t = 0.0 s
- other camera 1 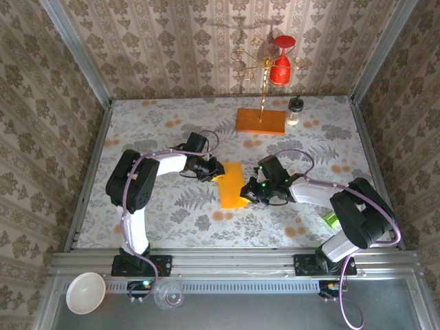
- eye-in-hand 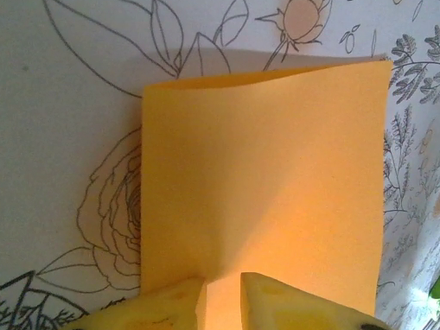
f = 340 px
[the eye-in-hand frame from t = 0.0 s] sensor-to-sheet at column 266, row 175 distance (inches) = 3.6
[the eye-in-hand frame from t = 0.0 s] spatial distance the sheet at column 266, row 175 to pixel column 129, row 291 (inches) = 1.7
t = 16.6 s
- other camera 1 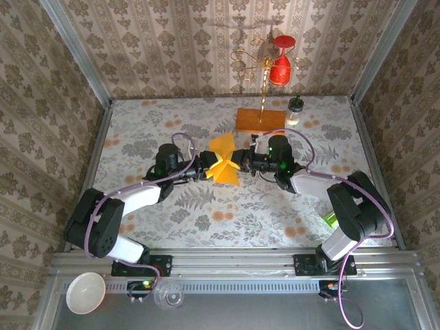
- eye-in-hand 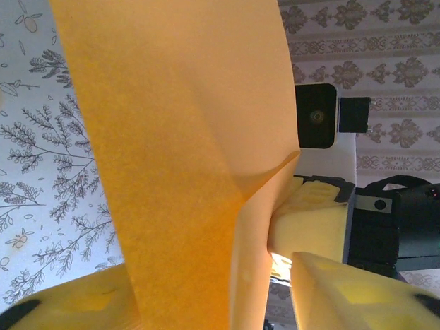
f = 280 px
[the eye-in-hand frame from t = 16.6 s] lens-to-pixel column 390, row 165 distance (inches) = 25.1
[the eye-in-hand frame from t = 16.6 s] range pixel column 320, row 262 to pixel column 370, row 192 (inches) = 4.4
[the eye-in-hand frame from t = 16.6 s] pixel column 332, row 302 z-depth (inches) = 2.4
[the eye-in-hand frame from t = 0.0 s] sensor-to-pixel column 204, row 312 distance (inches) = 3.5
